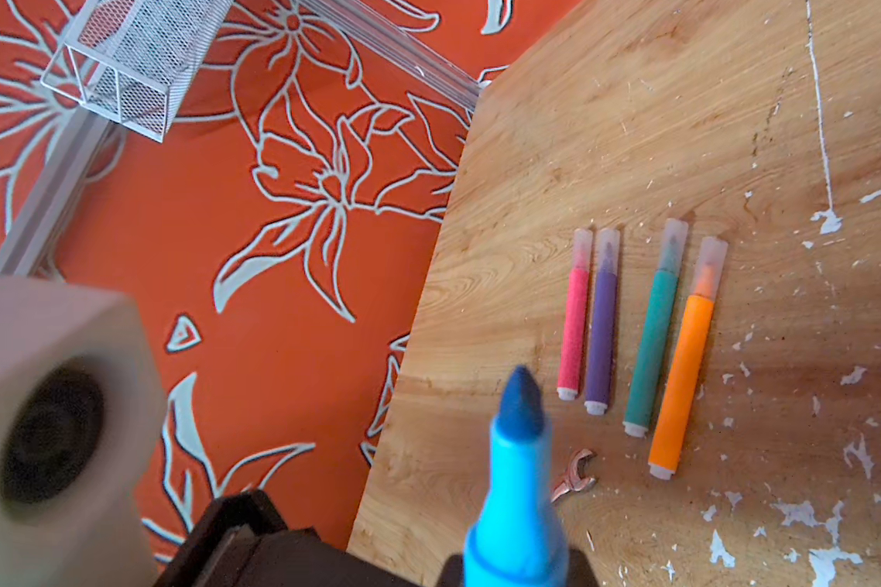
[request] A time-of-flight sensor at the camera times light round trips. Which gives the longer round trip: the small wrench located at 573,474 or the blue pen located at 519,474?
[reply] the small wrench
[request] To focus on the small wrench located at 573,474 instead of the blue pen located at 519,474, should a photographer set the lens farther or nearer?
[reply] farther
